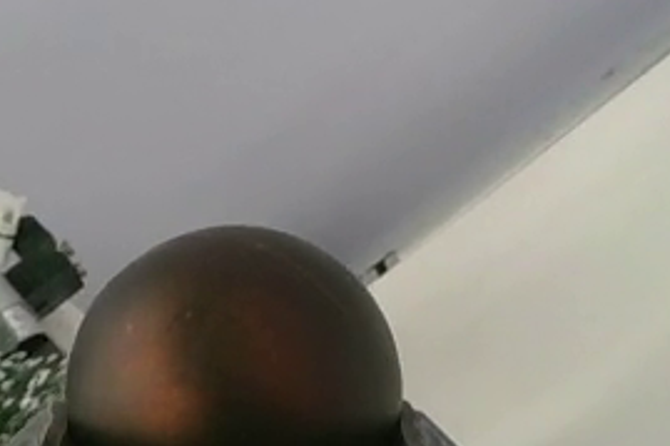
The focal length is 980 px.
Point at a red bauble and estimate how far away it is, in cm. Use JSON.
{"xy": [235, 397], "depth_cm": 12.1}
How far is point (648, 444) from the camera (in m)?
0.489
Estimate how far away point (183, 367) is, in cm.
12.2
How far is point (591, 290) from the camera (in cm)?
55.5
